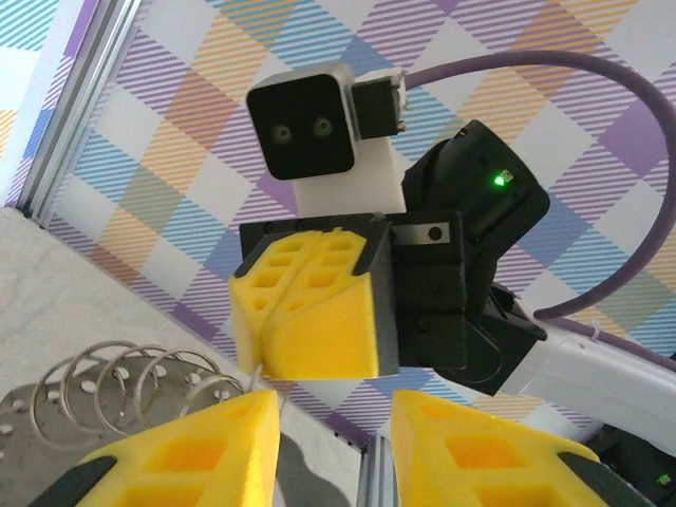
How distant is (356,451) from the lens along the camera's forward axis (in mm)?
709

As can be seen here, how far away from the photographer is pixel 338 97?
16.1cm

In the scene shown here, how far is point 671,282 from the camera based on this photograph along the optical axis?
619mm

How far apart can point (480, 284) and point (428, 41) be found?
16.85 inches

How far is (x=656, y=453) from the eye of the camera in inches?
13.66

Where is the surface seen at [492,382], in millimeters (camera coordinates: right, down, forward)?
(111, 89, 285)

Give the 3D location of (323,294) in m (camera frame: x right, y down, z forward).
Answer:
(-0.002, 0.012, 0.122)

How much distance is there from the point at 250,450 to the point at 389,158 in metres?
0.14

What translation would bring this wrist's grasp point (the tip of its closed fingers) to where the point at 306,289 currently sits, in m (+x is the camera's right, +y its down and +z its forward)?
(-0.008, -0.025, 0.034)

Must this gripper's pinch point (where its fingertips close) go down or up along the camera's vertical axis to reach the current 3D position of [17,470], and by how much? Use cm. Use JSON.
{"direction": "down", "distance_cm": 17.3}

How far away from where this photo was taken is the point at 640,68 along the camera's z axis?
0.53 m

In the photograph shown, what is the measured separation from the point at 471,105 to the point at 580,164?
0.577 ft

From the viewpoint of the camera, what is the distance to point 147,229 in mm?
710

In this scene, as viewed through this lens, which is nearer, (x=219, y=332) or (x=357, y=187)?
(x=357, y=187)

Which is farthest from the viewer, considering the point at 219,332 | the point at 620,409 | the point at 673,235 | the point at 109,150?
the point at 219,332

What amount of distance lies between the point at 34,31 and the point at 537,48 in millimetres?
635

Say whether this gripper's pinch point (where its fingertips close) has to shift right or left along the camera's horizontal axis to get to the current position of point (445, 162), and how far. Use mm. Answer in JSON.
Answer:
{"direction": "right", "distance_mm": 65}

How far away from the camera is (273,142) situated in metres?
0.18

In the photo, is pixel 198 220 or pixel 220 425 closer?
pixel 220 425

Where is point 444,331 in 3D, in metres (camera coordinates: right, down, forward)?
(0.047, 0.032, 0.174)

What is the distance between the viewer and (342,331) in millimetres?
121

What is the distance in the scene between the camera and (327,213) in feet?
0.66

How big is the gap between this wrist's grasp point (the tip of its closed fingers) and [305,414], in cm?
65.4

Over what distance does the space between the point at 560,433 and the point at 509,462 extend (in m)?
0.82

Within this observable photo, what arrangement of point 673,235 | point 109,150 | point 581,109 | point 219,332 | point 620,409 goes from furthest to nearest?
1. point 219,332
2. point 109,150
3. point 673,235
4. point 581,109
5. point 620,409

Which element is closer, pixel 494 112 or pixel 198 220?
pixel 494 112

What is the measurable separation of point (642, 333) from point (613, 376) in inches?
18.68
